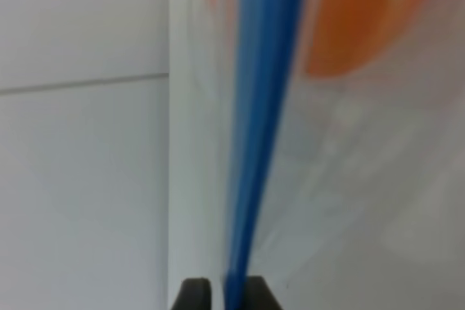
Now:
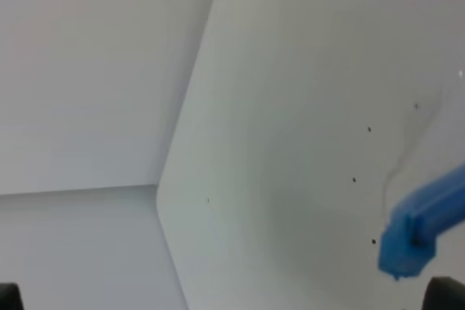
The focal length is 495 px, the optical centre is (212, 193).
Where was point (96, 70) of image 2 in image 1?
[87, 256]
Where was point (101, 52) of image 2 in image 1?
[88, 241]
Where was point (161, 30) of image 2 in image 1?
[135, 211]
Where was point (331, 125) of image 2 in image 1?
[274, 269]
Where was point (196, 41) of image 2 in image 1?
[167, 211]
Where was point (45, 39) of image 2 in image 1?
[40, 243]
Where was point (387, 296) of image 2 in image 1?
out of view
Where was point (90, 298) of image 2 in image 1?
out of view
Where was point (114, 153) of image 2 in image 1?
out of view
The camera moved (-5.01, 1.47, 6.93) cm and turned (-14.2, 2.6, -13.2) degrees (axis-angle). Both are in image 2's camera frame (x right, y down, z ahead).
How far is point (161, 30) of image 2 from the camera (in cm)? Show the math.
In image 1: (135, 211)
Lens distortion: small
Without the rotation = (135, 211) rotated by (14.2, -2.6, 13.2) degrees = (122, 66)
Shift in x = 122 − 161 = -39 px
Pixels from centre = 122 − 212 = -90 px
Depth = (focal length × move right − pixels from centre × move ahead) / shift = (495 × (-5.01) − (-90) × 6.93) / (-39) = (-2479.95 − (-623.7)) / (-39) = -1856.25 / (-39) = 47.6 cm
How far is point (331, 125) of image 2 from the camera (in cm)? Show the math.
In image 1: (274, 269)
Lens distortion: small
Without the rotation = (274, 269) rotated by (14.2, -2.6, 13.2) degrees = (246, 156)
Shift in x = 246 − 331 = -85 px
Pixels from centre = 246 − 212 = 34 px
Depth = (focal length × move right − pixels from centre × move ahead) / shift = (495 × (-5.01) − 34 × 6.93) / (-85) = (-2479.95 − 235.62) / (-85) = -2715.57 / (-85) = 31.9 cm
